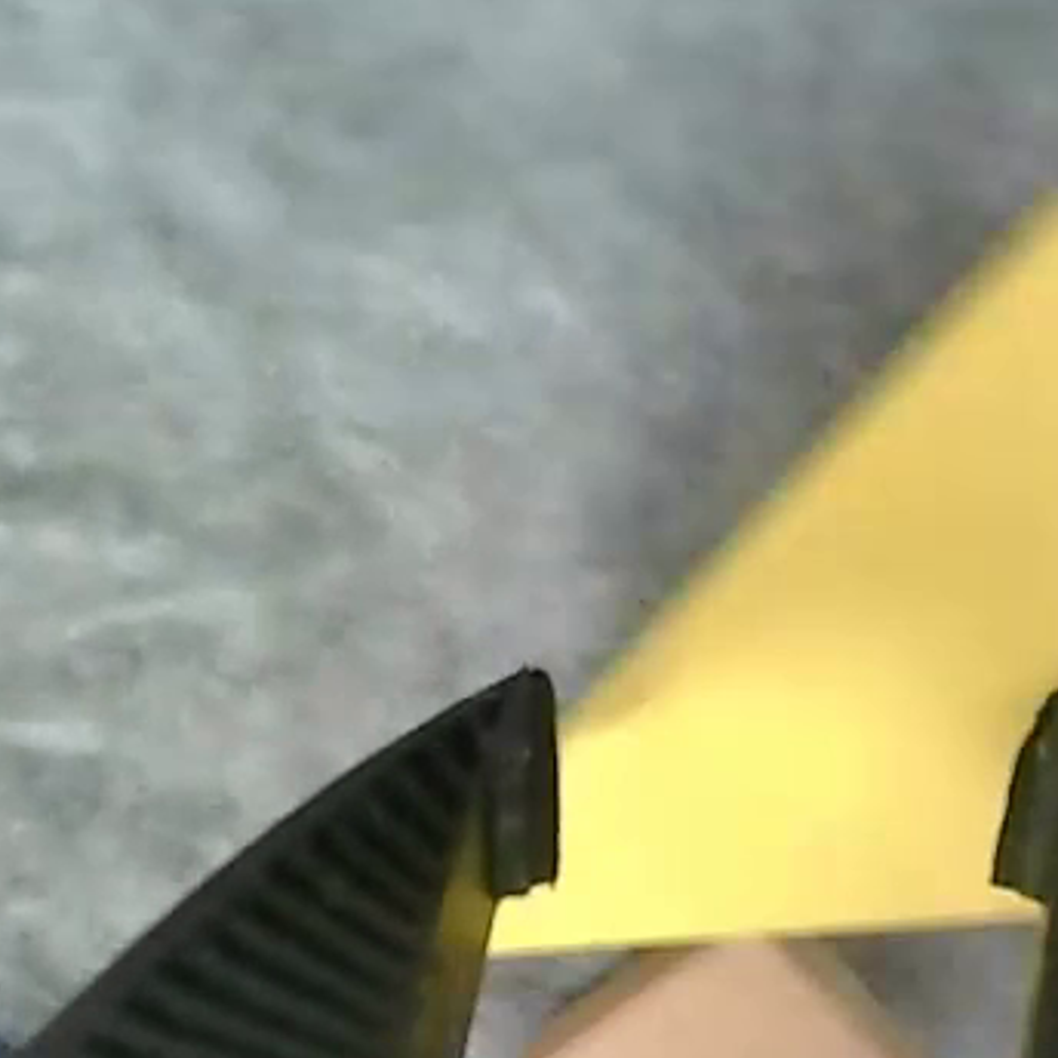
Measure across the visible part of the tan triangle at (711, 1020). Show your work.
Physical span: about 4.0 cm
Opposite edges: (571, 1006), (923, 1043)
Span in the image = sqrt((923 - 571)^2 + (1043 - 1006)^2) = 354 px
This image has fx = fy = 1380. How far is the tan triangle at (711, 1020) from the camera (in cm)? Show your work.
Distance from the camera = focal length * physical span / span in the image = 1380 * 4.0 / 354 = 15.6 cm
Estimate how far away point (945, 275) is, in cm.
11.8
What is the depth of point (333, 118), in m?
0.113
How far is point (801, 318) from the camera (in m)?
0.120
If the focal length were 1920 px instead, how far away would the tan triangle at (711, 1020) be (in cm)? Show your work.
Distance from the camera = focal length * physical span / span in the image = 1920 * 4.0 / 354 = 21.7 cm
